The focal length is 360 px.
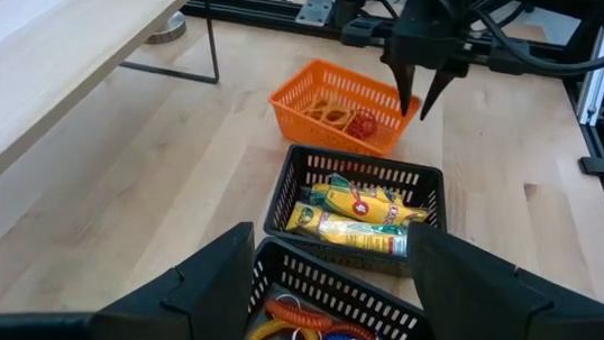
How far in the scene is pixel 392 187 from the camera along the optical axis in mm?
384

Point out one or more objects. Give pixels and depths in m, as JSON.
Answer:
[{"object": "yellow packets", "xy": [358, 214], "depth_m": 0.341}]

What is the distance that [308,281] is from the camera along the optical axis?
0.30 meters

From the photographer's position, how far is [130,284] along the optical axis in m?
0.33

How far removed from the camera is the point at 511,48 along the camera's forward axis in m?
0.33

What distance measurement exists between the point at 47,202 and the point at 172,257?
159mm

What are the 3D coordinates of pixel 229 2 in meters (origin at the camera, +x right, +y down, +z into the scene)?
(-0.137, -0.317, 0.685)

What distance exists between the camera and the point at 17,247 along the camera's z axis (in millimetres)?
343

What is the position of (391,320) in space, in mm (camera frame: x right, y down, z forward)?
(69, 116, 280)

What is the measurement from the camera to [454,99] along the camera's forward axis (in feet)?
1.75

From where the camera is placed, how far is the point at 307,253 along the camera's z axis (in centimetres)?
31.7

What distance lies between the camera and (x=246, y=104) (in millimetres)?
503

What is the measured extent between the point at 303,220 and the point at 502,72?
234 millimetres

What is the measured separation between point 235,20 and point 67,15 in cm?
34.7

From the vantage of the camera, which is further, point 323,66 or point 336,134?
point 323,66

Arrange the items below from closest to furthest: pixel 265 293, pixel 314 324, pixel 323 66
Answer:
1. pixel 314 324
2. pixel 265 293
3. pixel 323 66

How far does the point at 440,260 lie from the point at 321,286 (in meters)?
0.23

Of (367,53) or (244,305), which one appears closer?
(244,305)
